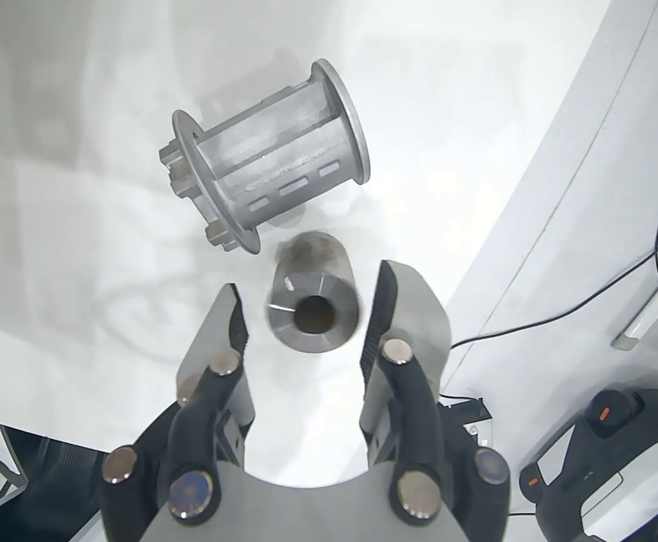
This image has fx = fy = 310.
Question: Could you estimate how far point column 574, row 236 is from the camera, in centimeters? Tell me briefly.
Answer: Point column 574, row 236 has a depth from the camera of 73.5 cm.

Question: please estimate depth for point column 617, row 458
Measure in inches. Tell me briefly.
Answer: From the lens, point column 617, row 458 is about 31.5 in away.

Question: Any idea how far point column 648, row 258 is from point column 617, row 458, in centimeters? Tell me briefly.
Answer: Point column 617, row 458 lies at a distance from point column 648, row 258 of about 54.6 cm.

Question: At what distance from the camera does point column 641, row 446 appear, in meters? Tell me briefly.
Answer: From the lens, point column 641, row 446 is about 0.772 m away.

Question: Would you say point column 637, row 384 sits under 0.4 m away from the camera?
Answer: no

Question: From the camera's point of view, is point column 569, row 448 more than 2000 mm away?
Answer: no

